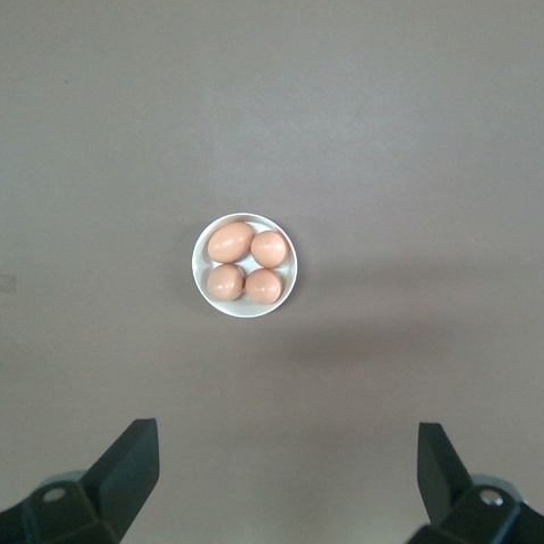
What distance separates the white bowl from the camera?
51.3 cm.
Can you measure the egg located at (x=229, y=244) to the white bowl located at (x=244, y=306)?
7.5 cm.
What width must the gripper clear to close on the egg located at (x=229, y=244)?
4.7 cm.
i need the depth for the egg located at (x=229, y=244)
50.0 cm.
